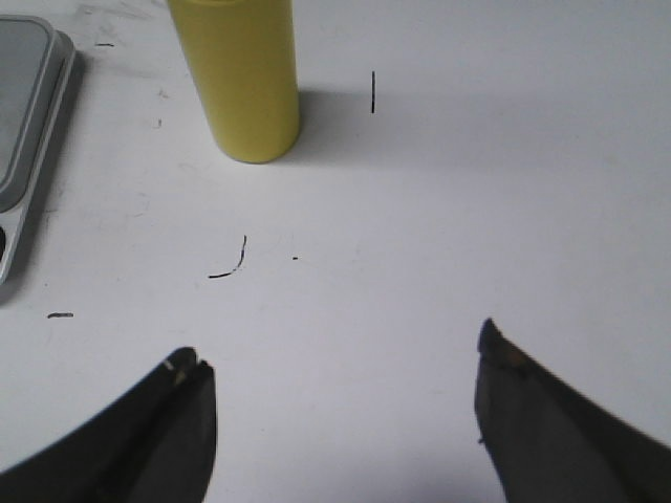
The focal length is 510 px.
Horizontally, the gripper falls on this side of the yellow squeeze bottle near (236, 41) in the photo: right
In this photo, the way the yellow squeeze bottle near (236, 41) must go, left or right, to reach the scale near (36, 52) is left.
